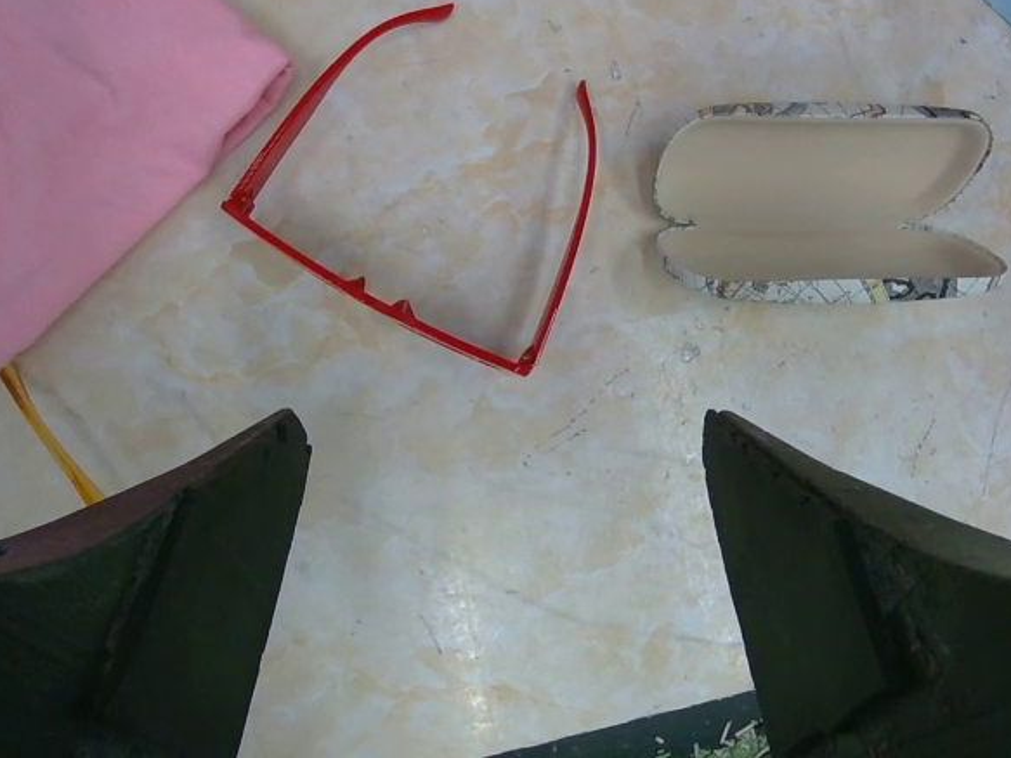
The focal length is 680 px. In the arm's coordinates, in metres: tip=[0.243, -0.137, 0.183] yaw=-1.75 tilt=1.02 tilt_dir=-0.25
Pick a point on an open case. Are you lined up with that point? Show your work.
Open case: pixel (822, 186)
Going straight down, the gripper lands at: (472, 436)
Gap right in the picture ≈ 0.175 m
Gap up in the picture ≈ 0.123 m
Picture right, in the arm's axes = (cos(yaw), sin(yaw)) = (cos(-1.75), sin(-1.75)) = (-0.178, -0.984)
Picture up, in the arm's axes = (-sin(yaw), cos(yaw)) = (0.984, -0.178)
Move = gap right × picture right + gap up × picture up = 0.175 × (-0.178, -0.984) + 0.123 × (0.984, -0.178) = (0.090, -0.194) m
Goal = tip + move = (0.243, -0.137) + (0.090, -0.194) = (0.333, -0.331) m
Distance to move = √(0.090² + (-0.194)²) = 0.214 m
Lined up (within 0.02 m)? 0.214 ≥ 0.02, so no
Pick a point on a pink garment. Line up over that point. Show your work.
Pink garment: pixel (59, 117)
Going straight down, the gripper lands at: (472, 436)
Gap right in the picture ≈ -0.179 m
Gap up in the picture ≈ 0.134 m
Picture right, in the arm's axes = (cos(yaw), sin(yaw)) = (cos(-1.75), sin(-1.75)) = (-0.178, -0.984)
Picture up, in the arm's axes = (-sin(yaw), cos(yaw)) = (0.984, -0.178)
Move = gap right × picture right + gap up × picture up = -0.179 × (-0.178, -0.984) + 0.134 × (0.984, -0.178) = (0.164, 0.152) m
Goal = tip + move = (0.243, -0.137) + (0.164, 0.152) = (0.407, 0.015) m
Distance to move = √(0.164² + 0.152²) = 0.224 m
Lined up to begin with (within 0.02 m)? 0.224 ≥ 0.02, so no
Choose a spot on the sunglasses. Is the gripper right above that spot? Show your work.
Sunglasses: pixel (394, 311)
Going straight down, the gripper lands at: (472, 436)
Gap right in the picture ≈ -0.035 m
Gap up in the picture ≈ 0.051 m
Picture right, in the arm's axes = (cos(yaw), sin(yaw)) = (cos(-1.75), sin(-1.75)) = (-0.178, -0.984)
Picture up, in the arm's axes = (-sin(yaw), cos(yaw)) = (0.984, -0.178)
Move = gap right × picture right + gap up × picture up = -0.035 × (-0.178, -0.984) + 0.051 × (0.984, -0.178) = (0.056, 0.025) m
Goal = tip + move = (0.243, -0.137) + (0.056, 0.025) = (0.299, -0.112) m
Distance to move = √(0.056² + 0.025²) = 0.061 m
Lined up (within 0.02 m)? 0.061 ≥ 0.02, so no
